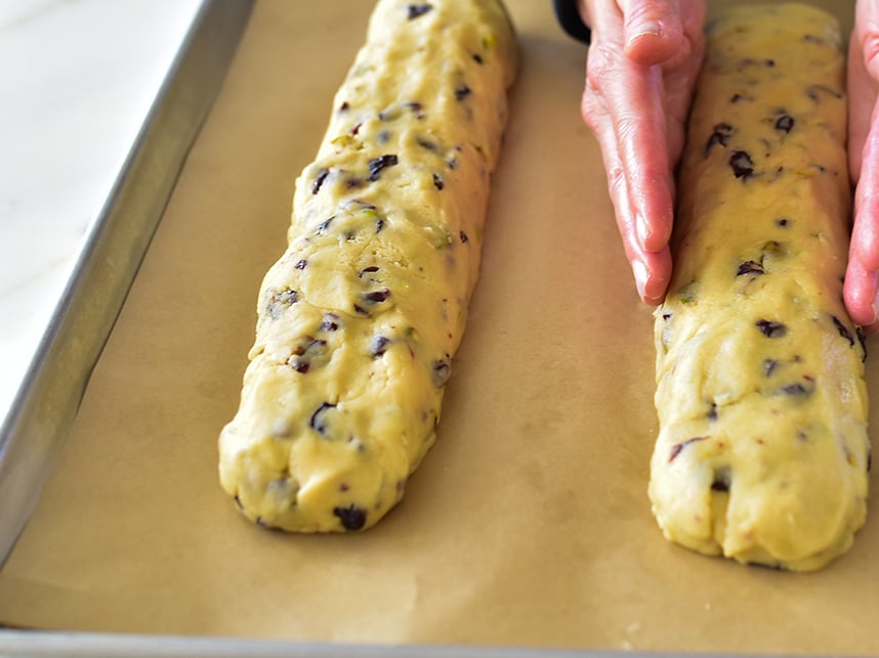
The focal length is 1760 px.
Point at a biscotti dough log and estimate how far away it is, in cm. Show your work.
Pixel: (762, 304)
Edge pixels: (757, 560), (767, 9)
Size in pixels = √((767 - 757)² + (560 - 9)²) = 551 px
Real size ≈ 19.5 cm
Distance = focal length · real size / size in pixels = 1760 · 19.5 / 551 = 62.3 cm
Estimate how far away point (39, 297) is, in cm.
68.2
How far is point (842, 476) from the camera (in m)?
0.581
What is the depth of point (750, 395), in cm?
59.7
